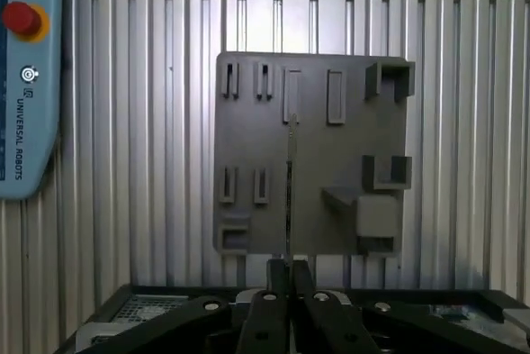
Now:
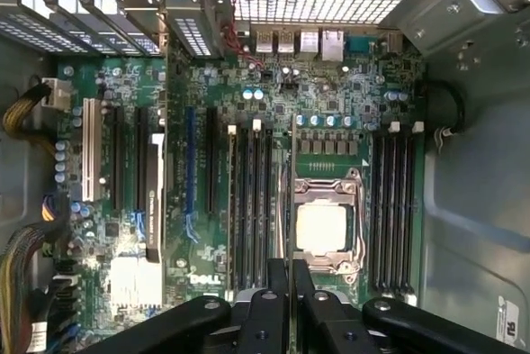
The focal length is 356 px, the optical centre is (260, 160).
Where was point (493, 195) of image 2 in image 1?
out of view
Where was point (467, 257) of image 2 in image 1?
out of view
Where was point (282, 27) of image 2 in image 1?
hidden
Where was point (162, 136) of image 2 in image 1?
out of view
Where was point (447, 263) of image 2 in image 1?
out of view
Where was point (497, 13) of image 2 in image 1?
out of view
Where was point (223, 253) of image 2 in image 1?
out of view
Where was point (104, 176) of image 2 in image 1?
out of view
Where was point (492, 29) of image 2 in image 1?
out of view
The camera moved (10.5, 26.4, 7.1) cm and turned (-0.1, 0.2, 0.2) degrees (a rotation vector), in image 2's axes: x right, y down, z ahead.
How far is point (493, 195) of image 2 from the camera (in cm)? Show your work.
In image 1: out of view, so can't triangulate
Depth ~ 21.9 cm
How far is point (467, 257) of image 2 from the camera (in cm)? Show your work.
In image 1: out of view, so can't triangulate
Depth ~ 24.7 cm
